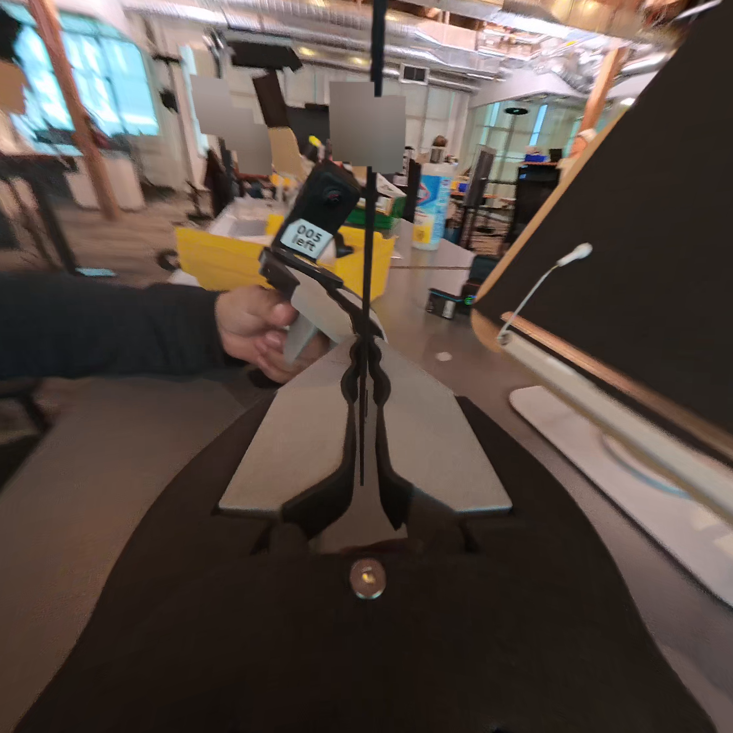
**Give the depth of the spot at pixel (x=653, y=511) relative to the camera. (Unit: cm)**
23.4 cm

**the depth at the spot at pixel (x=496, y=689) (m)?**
0.039 m

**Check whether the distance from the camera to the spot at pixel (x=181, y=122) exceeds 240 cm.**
Yes

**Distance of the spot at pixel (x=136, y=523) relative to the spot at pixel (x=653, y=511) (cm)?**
36.7 cm

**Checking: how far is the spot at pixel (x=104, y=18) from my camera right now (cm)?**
421.0 cm

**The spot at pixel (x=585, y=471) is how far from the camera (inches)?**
10.2 in

